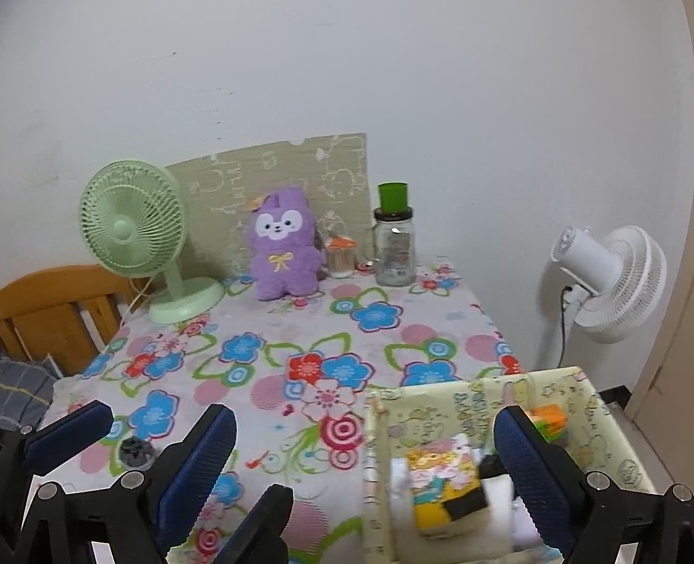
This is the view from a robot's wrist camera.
sensor-to-point (x=499, y=260) distance	77 cm
camera-to-point (x=292, y=255) distance	62 cm
point (x=358, y=398) to point (x=298, y=50) dist	64 cm
range to point (x=451, y=340)	46 cm
point-to-point distance point (x=292, y=255)–point (x=451, y=340)	32 cm
depth to point (x=538, y=116)	62 cm
